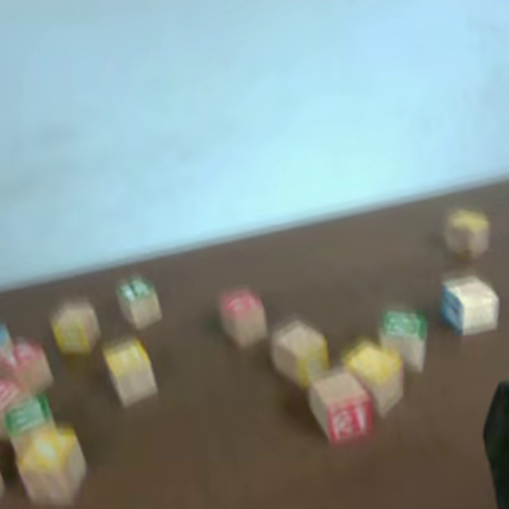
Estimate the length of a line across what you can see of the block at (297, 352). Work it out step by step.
Physical span: about 4.4 cm
Edge pixels: (279, 371), (318, 332)
Span in pixels = sqrt((318 - 279)^2 + (371 - 332)^2) = 55 px
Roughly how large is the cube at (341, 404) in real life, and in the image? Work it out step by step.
Physical span: about 4.5 cm
Edge pixels: (326, 374), (357, 436)
Span in pixels = sqrt((357 - 326)^2 + (436 - 374)^2) = 69 px
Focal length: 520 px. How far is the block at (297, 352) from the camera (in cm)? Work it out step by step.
Distance = focal length * physical span / span in pixels = 520 * 4.4 / 55 = 41.6 cm
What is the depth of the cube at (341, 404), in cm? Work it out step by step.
Distance = focal length * physical span / span in pixels = 520 * 4.5 / 69 = 33.9 cm
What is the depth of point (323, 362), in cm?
40.3
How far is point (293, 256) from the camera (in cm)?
59.4
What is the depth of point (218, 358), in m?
0.447
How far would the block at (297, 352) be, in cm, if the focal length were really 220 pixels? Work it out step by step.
Distance = focal length * physical span / span in pixels = 220 * 4.4 / 55 = 17.6 cm
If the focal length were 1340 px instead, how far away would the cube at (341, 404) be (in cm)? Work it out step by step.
Distance = focal length * physical span / span in pixels = 1340 * 4.5 / 69 = 87.4 cm
